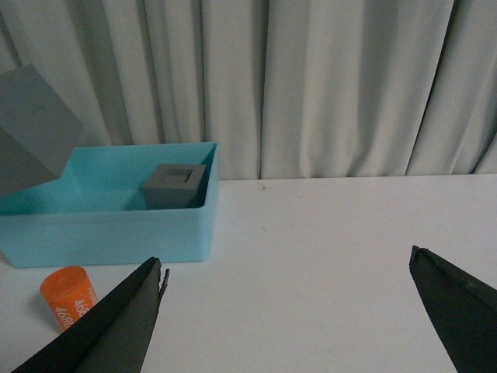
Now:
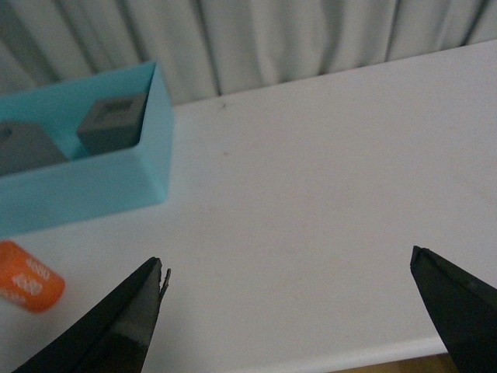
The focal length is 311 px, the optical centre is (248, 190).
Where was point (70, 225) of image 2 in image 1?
[115, 267]
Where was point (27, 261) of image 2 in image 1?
[89, 289]
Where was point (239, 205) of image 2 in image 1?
[274, 276]
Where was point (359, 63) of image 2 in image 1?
[383, 173]
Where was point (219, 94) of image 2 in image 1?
[259, 178]
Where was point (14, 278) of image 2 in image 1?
[76, 302]
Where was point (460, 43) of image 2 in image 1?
[469, 172]
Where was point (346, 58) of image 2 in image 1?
[372, 167]
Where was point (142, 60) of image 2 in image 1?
[204, 139]
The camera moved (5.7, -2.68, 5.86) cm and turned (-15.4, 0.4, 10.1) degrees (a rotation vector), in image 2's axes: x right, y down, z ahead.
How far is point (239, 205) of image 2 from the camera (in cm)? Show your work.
Same point in image 1: (274, 276)
Lens distortion: small
Without the rotation = (274, 276) rotated by (15.4, -0.4, -10.1) degrees = (278, 185)
Parallax in x = 278 - 239 = 39 px
Pixels from centre = 278 - 248 = 30 px
Depth = (focal length * move right - pixels from centre * move ahead) / parallax = (311 * 5.7 - 30 * 5.86) / 39 = (1772.7 - 175.8) / 39 = 1596.9 / 39 = 40.9 cm
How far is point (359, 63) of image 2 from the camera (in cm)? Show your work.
Same point in image 1: (383, 173)
Lens distortion: small
Without the rotation = (383, 173) rotated by (15.4, -0.4, -10.1) degrees = (376, 61)
Parallax in x = 376 - 359 = 17 px
Pixels from centre = 376 - 248 = 128 px
Depth = (focal length * move right - pixels from centre * move ahead) / parallax = (311 * 5.7 - 128 * 5.86) / 17 = (1772.7 - 750.08) / 17 = 1022.62 / 17 = 60.2 cm
